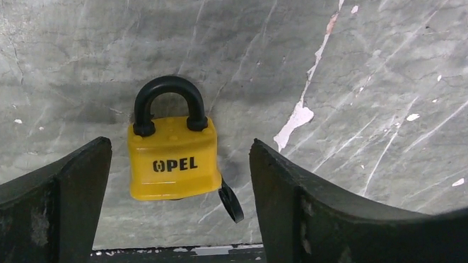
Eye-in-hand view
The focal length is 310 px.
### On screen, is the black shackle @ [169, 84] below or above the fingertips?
above

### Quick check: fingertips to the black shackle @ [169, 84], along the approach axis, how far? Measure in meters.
0.016

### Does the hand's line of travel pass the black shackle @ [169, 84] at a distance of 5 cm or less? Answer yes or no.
yes

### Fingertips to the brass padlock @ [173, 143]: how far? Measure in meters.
0.004

